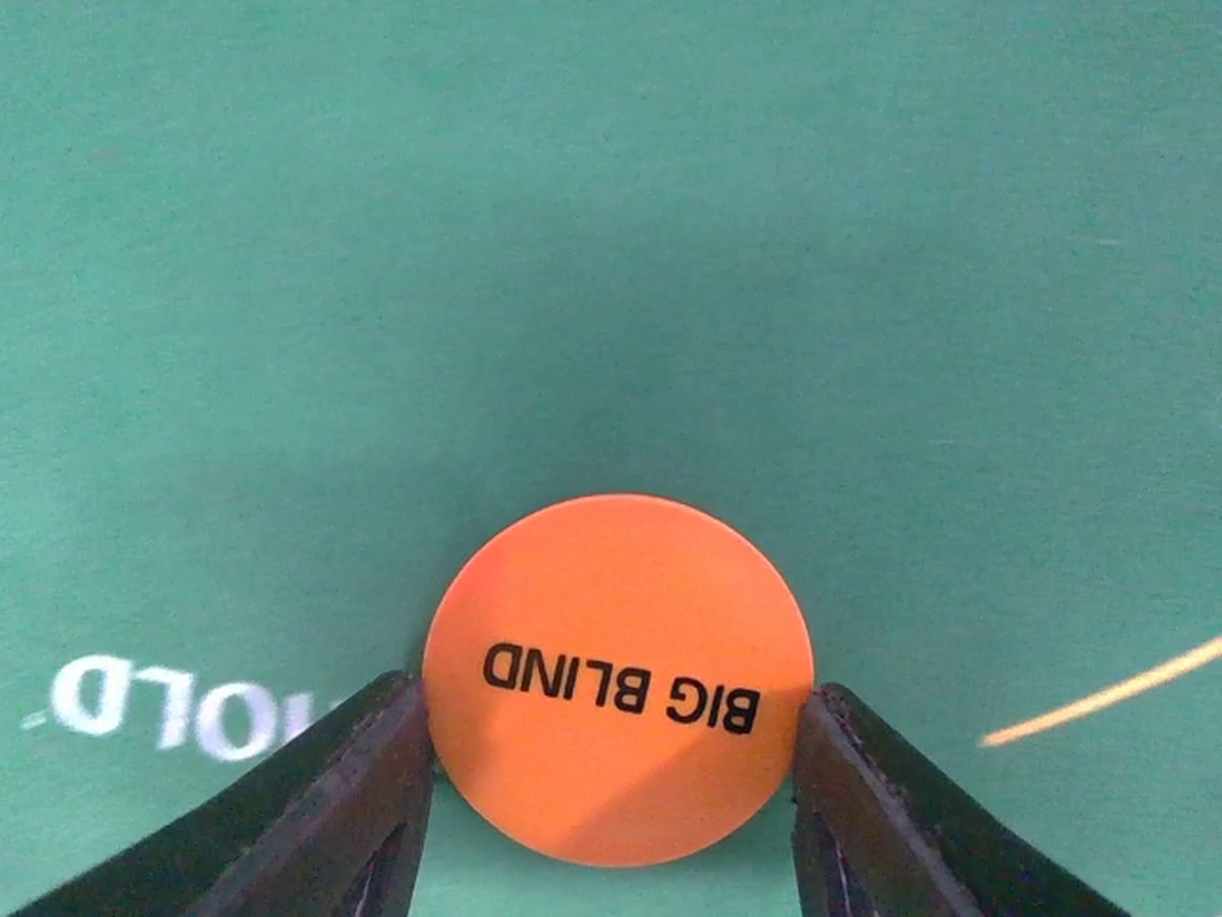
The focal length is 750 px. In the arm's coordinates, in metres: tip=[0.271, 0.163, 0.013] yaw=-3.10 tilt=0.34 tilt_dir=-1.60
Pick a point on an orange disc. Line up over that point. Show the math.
Orange disc: pixel (621, 660)
Going straight down, the gripper lands at: (620, 722)
Error right in the picture ≈ 0.000 m
Error up in the picture ≈ 0.010 m
Picture right, in the arm's axes = (cos(yaw), sin(yaw)) = (cos(-3.10), sin(-3.10)) = (-0.999, -0.042)
Picture up, in the arm's axes = (-sin(yaw), cos(yaw)) = (0.042, -0.999)
Move = error right × picture right + error up × picture up = 0.000 × (-0.999, -0.042) + 0.010 × (0.042, -0.999) = (0.000, -0.010) m
Goal = tip + move = (0.271, 0.163) + (0.000, -0.010) = (0.271, 0.153) m
Distance to move = √(0.000² + (-0.010)²) = 0.010 m
Lined up before the move (within 0.02 m)? 0.010 < 0.02, so yes
